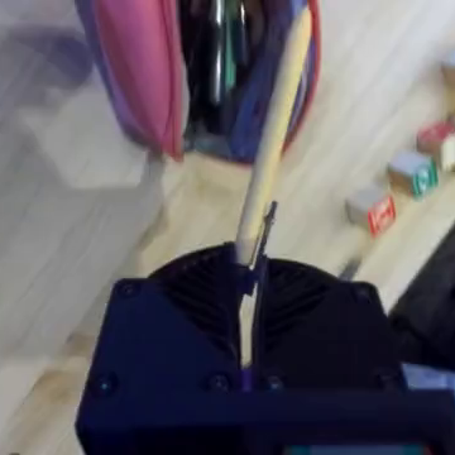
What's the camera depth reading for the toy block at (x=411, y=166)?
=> Around 16.8 inches.
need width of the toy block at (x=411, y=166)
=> Around 1.8 inches.
